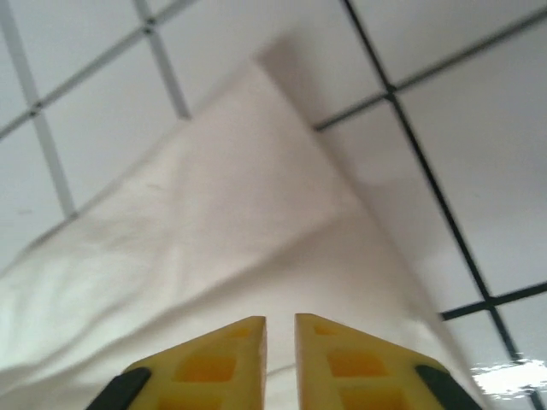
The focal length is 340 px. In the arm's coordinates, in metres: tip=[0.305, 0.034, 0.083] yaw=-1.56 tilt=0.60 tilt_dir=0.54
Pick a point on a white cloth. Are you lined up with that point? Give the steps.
White cloth: pixel (236, 224)
Spot straight below the gripper: (329, 286)
Gap right in the picture ≈ -0.047 m
Gap up in the picture ≈ 0.031 m
Picture right, in the arm's axes = (cos(yaw), sin(yaw)) = (cos(-1.56), sin(-1.56)) = (0.011, -1.000)
Picture up, in the arm's axes = (-sin(yaw), cos(yaw)) = (1.000, 0.011)
Move = gap right * picture right + gap up * picture up = -0.047 * (0.011, -1.000) + 0.031 * (1.000, 0.011) = (0.030, 0.047) m
Goal = tip + move = (0.305, 0.034) + (0.030, 0.047) = (0.335, 0.081) m
Length of the move = sqrt(0.030^2 + 0.047^2) = 0.056 m
Lined up (within 0.02 m)? 0.056 >= 0.02, so no
